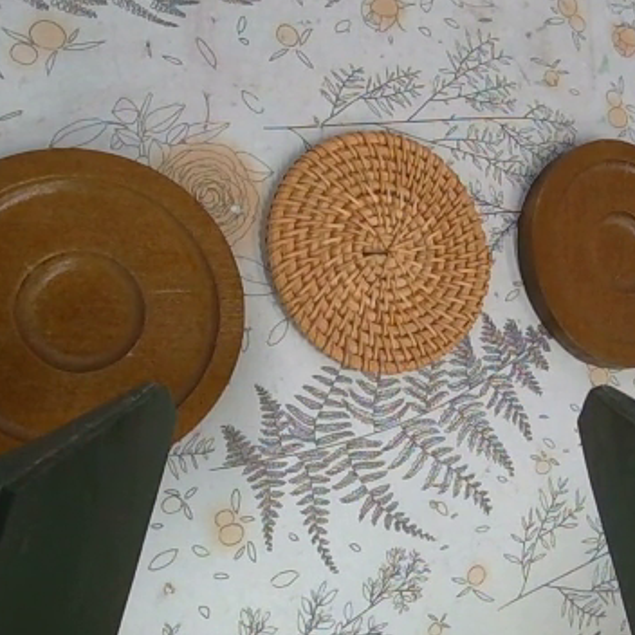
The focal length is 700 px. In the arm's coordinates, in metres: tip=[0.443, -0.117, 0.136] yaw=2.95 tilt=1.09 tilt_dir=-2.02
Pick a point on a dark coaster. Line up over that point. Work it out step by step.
Dark coaster: at (614, 257)
Spot straight below the gripper: (236, 410)
Error right in the picture ≈ 0.175 m
Error up in the picture ≈ 0.074 m
Picture right, in the arm's axes = (cos(yaw), sin(yaw)) = (cos(2.95), sin(2.95)) = (-0.982, 0.190)
Picture up, in the arm's axes = (-sin(yaw), cos(yaw)) = (-0.190, -0.982)
Move = error right × picture right + error up × picture up = 0.175 × (-0.982, 0.190) + 0.074 × (-0.190, -0.982) = (-0.186, -0.039) m
New position = tip + move = (0.443, -0.117) + (-0.186, -0.039) = (0.257, -0.156) m
Distance to move = √((-0.186)² + (-0.039)²) = 0.190 m
Lined up to begin with (within 0.02 m)? 0.190 ≥ 0.02, so no
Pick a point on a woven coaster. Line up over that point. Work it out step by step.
Woven coaster: at (377, 253)
Spot straight below the gripper: (236, 410)
Error right in the picture ≈ 0.053 m
Error up in the picture ≈ 0.063 m
Picture right, in the arm's axes = (cos(yaw), sin(yaw)) = (cos(2.95), sin(2.95)) = (-0.982, 0.190)
Picture up, in the arm's axes = (-sin(yaw), cos(yaw)) = (-0.190, -0.982)
Move = error right × picture right + error up × picture up = 0.053 × (-0.982, 0.190) + 0.063 × (-0.190, -0.982) = (-0.064, -0.052) m
New position = tip + move = (0.443, -0.117) + (-0.064, -0.052) = (0.379, -0.169) m
Distance to move = √((-0.064)² + (-0.052)²) = 0.082 m
Lined up to begin with (within 0.02 m)? 0.082 ≥ 0.02, so no
